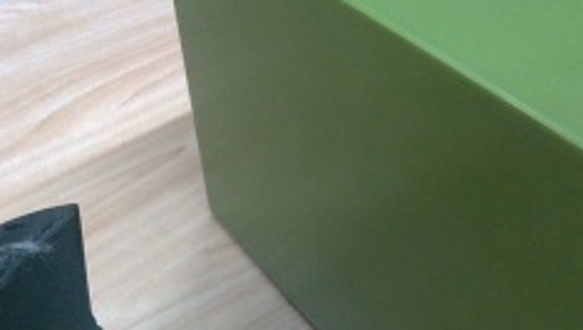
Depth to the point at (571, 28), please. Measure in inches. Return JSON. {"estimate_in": 3.8}
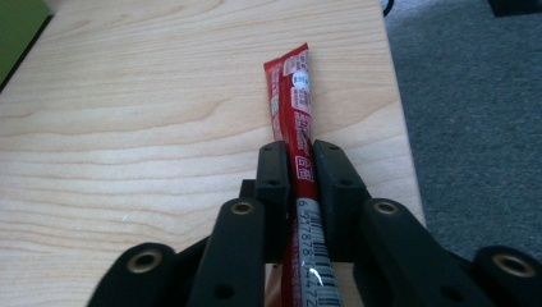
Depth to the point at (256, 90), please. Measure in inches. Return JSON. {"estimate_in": 6.1}
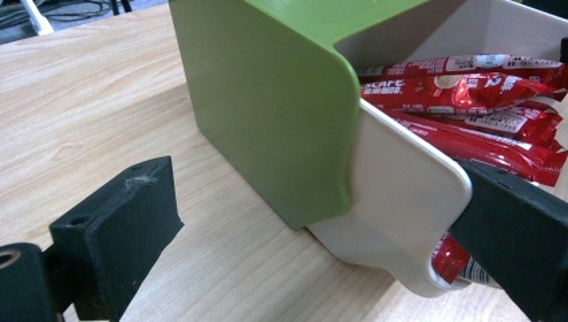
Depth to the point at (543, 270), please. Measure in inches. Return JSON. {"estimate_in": 2.4}
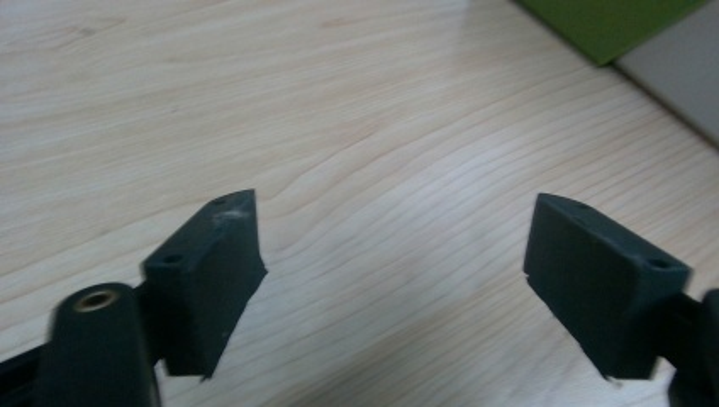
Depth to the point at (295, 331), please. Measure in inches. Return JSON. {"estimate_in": 5.2}
